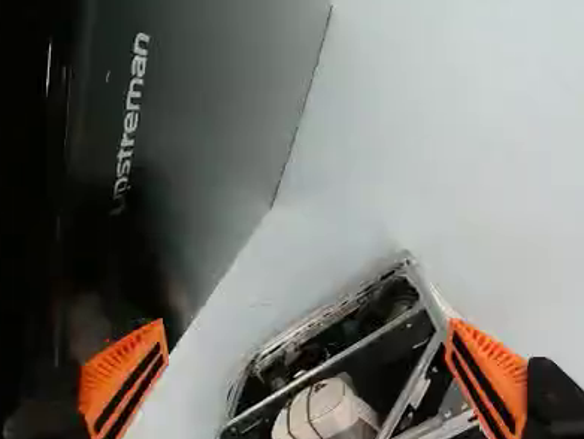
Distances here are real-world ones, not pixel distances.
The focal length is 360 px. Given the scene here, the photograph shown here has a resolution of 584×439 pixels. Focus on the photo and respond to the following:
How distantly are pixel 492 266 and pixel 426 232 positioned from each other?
0.19 metres

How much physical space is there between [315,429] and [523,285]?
0.68 m

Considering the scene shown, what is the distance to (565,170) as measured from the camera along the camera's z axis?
80.8 cm

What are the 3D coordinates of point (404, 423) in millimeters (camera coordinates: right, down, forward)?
(146, 265, 438)

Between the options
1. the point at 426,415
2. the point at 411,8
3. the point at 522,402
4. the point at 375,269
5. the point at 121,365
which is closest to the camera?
the point at 522,402

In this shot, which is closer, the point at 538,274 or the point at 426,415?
the point at 426,415

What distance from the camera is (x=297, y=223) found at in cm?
92.6

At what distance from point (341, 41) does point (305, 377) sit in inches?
27.90

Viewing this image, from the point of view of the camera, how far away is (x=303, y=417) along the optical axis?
556 mm

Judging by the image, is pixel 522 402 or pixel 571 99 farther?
pixel 571 99

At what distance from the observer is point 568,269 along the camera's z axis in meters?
0.86

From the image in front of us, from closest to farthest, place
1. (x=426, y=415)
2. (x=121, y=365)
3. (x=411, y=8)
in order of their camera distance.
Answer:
(x=121, y=365) → (x=426, y=415) → (x=411, y=8)

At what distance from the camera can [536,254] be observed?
34.02 inches

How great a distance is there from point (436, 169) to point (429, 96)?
0.16 m

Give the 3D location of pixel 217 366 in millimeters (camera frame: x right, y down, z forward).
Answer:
(-231, 460, 1085)

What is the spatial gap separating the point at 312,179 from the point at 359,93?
22.1cm

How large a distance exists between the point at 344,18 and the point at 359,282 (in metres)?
0.61

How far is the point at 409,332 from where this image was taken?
24.17 inches

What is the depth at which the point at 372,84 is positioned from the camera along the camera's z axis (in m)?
0.82

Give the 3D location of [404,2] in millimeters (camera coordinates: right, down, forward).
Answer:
(232, -445, 766)

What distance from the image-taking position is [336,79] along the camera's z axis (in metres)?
0.83

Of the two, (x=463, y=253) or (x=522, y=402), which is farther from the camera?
(x=463, y=253)

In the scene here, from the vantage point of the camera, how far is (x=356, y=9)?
2.563ft
